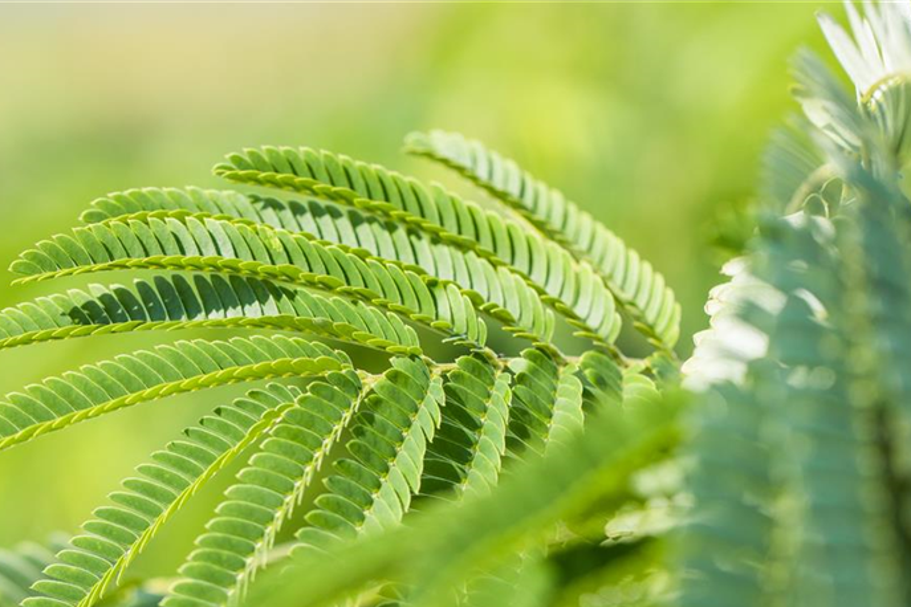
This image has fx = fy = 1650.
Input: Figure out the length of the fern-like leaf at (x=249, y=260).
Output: 2.0 in.
